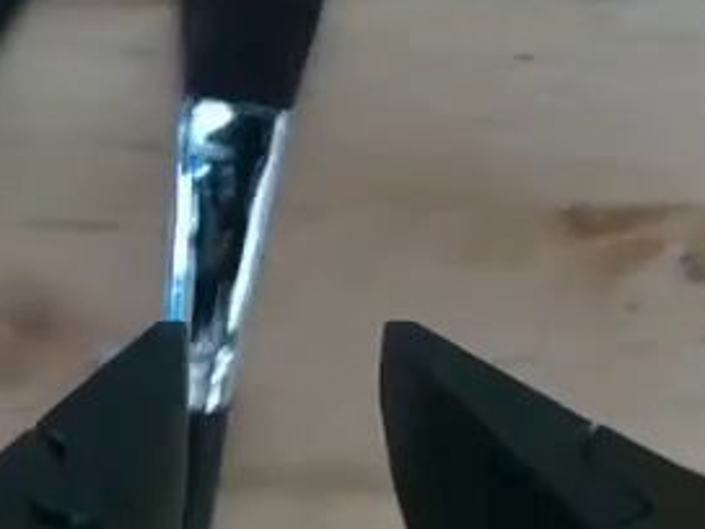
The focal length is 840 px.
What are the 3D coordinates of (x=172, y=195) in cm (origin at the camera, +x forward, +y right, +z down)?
(12.8, -2.8, -1.1)

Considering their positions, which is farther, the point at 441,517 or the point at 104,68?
the point at 104,68

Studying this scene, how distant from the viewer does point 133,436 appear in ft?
0.234

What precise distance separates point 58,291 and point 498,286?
71 millimetres

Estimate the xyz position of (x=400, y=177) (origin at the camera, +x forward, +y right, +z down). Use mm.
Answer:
(133, 7, -14)

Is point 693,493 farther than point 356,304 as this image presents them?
No

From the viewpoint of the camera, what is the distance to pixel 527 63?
0.130 m

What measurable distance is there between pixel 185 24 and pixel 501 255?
61 millimetres

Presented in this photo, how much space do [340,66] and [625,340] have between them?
0.065 metres

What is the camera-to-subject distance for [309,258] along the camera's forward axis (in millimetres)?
134

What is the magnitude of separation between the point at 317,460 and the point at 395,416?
4.6cm

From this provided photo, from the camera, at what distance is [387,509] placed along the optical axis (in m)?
0.150

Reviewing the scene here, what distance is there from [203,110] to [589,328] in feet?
0.237

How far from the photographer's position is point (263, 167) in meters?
0.125

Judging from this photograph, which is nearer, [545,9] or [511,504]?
[511,504]

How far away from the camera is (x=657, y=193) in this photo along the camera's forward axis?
140 mm

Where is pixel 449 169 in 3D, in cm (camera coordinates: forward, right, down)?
(13.3, 1.4, -1.5)

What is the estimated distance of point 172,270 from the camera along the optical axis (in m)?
0.130

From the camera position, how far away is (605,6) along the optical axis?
0.424 feet

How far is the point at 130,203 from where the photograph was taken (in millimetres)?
127

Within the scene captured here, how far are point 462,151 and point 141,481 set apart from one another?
81 mm
